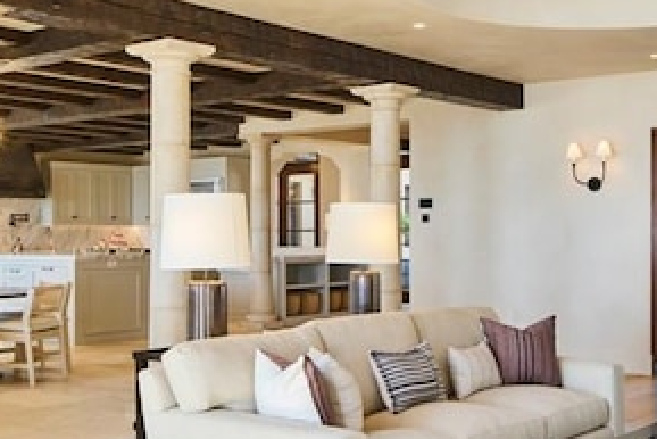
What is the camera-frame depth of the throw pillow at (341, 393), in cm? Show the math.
Edges: (323, 350), (355, 430)
True size parallel to the image plane: about 33.8 cm
Size in pixels = sqrt((355 - 323)^2 + (430 - 350)^2) = 86 px
Focal length: about 960 px
Distance from the camera = focal length * true size / size in pixels = 960 * 33.8 / 86 = 377.3 cm
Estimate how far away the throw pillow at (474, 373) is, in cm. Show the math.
Edges: (452, 347), (466, 398)
True size parallel to the image plane: about 26.8 cm
Size in pixels = sqrt((466 - 452)^2 + (398 - 347)^2) = 53 px
Distance from the camera = focal length * true size / size in pixels = 960 * 26.8 / 53 = 485.4 cm
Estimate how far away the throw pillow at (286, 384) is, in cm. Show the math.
Edges: (304, 355), (304, 422)
True size parallel to the image plane: about 25.5 cm
Size in pixels = 422 - 355 = 67 px
Distance from the camera = focal length * true size / size in pixels = 960 * 25.5 / 67 = 365.4 cm
